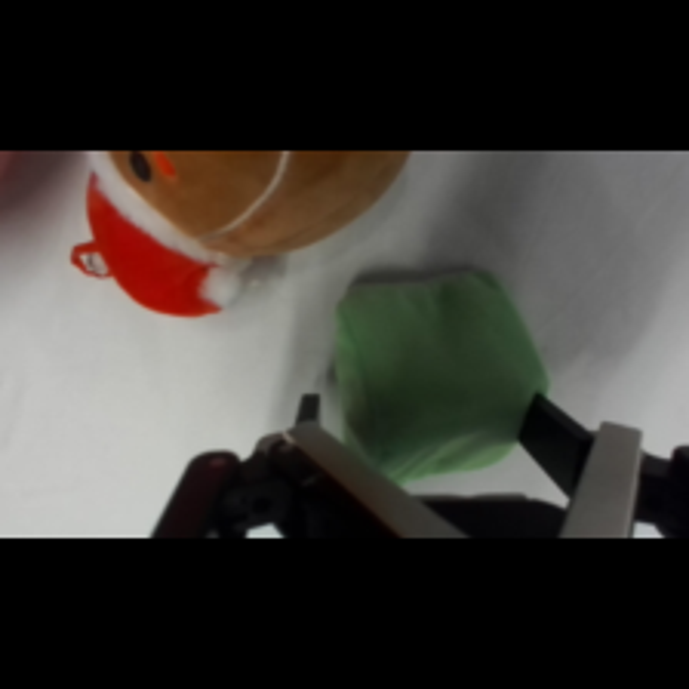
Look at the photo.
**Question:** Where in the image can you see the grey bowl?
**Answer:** No grey bowl in view, so I can't say.

**Question:** How far into the scene is the red hat, counting from the camera (cm)?
**Answer:** I'd estimate 9.9 centimeters.

**Question:** What is the depth value of the white table at pixel (x=124, y=416) (cm)?
**Answer:** I'd say 19.3 centimeters.

**Question:** what is distance of the spot at pixel (x=96, y=204) to the camera
Answer in cm.
**Answer:** It's 11.8 centimeters away.

**Question:** Less than 10 centimeters between the lens and the spot at pixel (x=610, y=195)?
**Answer:** no

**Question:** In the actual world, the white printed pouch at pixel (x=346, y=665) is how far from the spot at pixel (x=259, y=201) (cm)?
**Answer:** There isn't a white printed pouch in this view.

